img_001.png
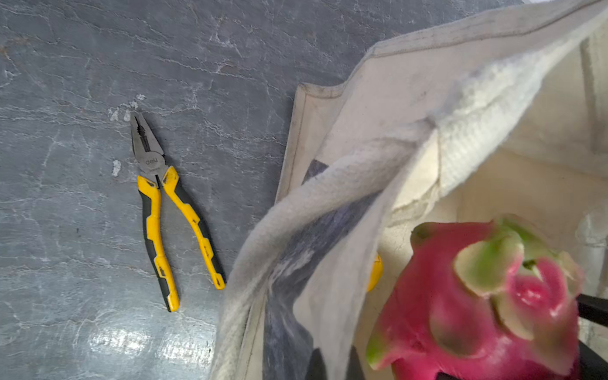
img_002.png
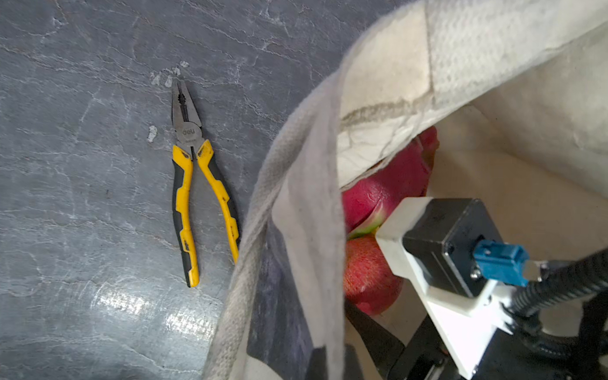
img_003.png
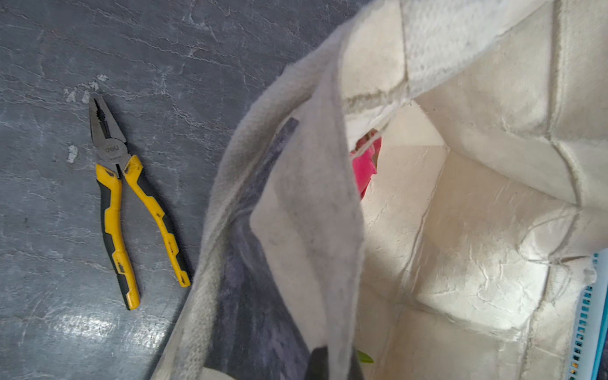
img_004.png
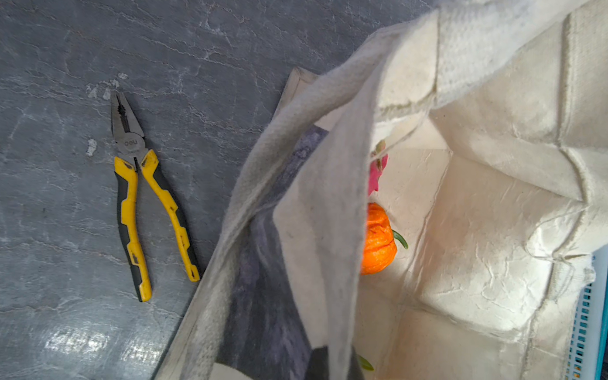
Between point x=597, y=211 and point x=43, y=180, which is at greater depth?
point x=43, y=180
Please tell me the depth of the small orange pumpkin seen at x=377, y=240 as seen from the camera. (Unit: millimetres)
303mm
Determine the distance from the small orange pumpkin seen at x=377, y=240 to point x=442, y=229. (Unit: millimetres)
76mm
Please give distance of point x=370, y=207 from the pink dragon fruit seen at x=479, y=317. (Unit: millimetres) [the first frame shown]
70mm
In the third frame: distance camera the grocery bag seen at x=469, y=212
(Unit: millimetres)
252mm
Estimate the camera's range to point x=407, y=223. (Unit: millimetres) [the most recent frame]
346mm
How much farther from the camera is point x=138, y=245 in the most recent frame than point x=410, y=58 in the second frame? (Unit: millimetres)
195mm
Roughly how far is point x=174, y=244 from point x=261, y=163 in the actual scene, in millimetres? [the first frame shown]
119mm
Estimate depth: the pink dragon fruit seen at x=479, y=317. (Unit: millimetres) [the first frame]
109mm
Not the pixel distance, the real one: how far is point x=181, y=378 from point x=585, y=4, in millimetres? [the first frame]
375mm
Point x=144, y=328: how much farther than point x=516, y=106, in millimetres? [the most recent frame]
104mm
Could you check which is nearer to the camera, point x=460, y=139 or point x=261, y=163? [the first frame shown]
point x=460, y=139
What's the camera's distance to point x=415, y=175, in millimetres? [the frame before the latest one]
316mm
